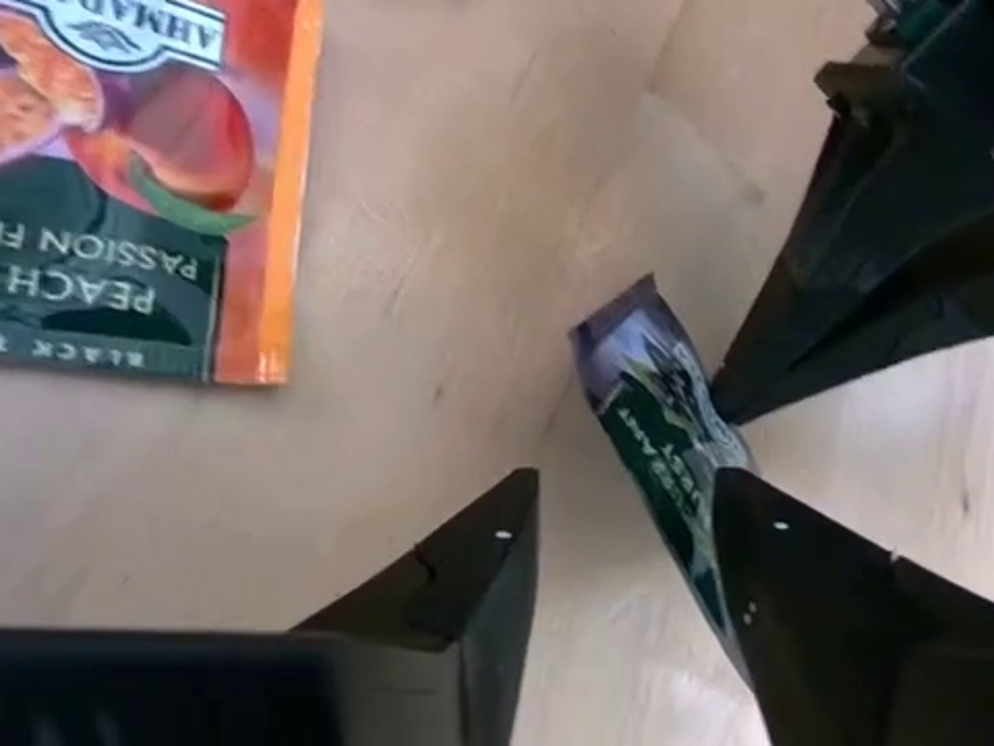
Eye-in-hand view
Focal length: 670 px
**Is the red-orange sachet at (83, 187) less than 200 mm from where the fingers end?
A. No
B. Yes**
B. Yes

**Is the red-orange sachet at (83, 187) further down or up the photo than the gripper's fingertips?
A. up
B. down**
A. up

